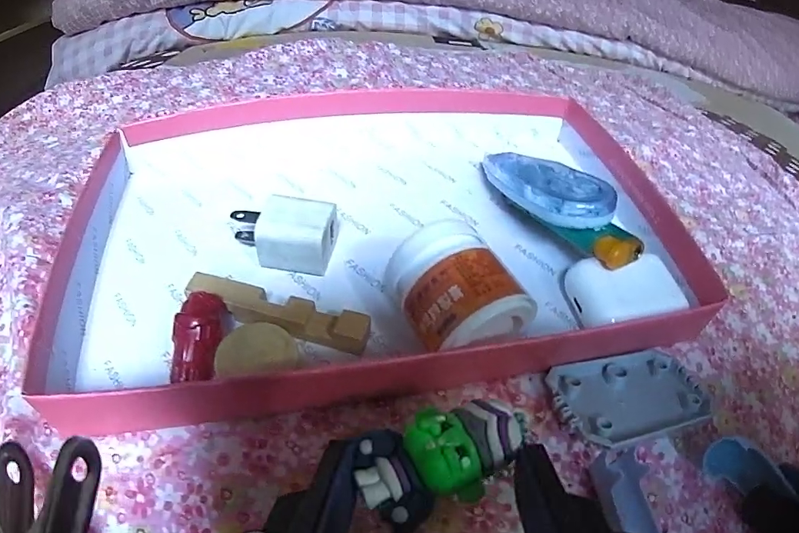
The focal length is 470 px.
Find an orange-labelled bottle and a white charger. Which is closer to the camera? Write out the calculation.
Orange-labelled bottle: pixel (458, 284), depth ~ 15.1 cm
White charger: pixel (297, 231), depth ~ 17.7 cm
Compare the depths: 15.1 < 17.7
Answer: orange-labelled bottle
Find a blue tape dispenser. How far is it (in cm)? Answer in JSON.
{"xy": [547, 188], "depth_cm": 20.4}
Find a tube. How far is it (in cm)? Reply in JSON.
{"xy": [733, 461], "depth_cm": 15.0}
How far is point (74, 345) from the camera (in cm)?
15.3
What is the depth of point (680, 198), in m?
0.286
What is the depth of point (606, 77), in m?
0.539
